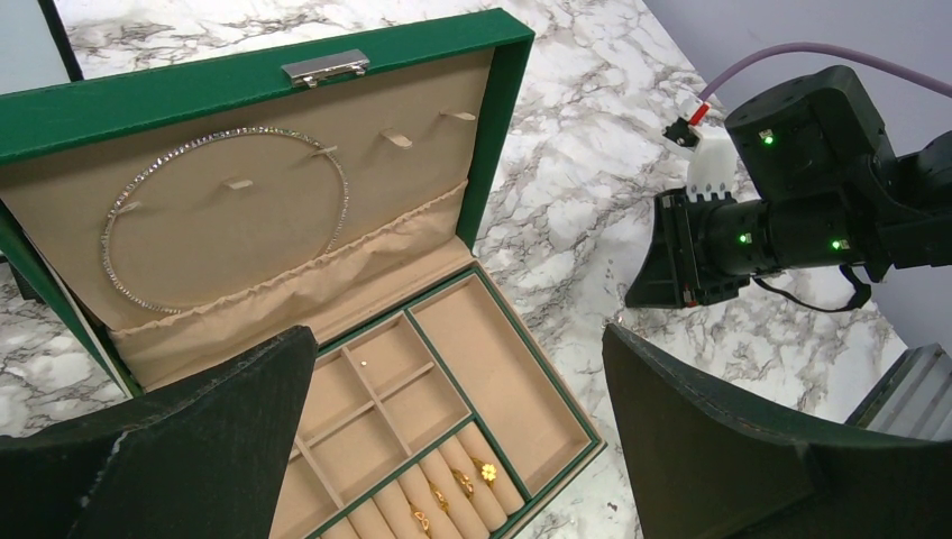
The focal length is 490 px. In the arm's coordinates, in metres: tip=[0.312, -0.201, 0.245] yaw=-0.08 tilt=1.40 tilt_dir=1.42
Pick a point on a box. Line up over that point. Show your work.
Box: pixel (246, 191)
Spot straight below the gripper: (362, 444)
Offset right in the picture ~ -0.080 m
Offset up in the picture ~ 0.082 m
Picture right, in the arm's axes = (cos(yaw), sin(yaw)) = (cos(-0.08), sin(-0.08)) = (0.997, -0.080)
Picture up, in the arm's axes = (-sin(yaw), cos(yaw)) = (0.080, 0.997)
Move = offset right * picture right + offset up * picture up = -0.080 * (0.997, -0.080) + 0.082 * (0.080, 0.997) = (-0.073, 0.088) m
Target = tip + move = (0.312, -0.201) + (-0.073, 0.088) = (0.239, -0.113) m
Length of the move = sqrt((-0.073)**2 + 0.088**2) = 0.114 m
Lined up before the move (within 0.02 m)? 0.114 >= 0.02, so no
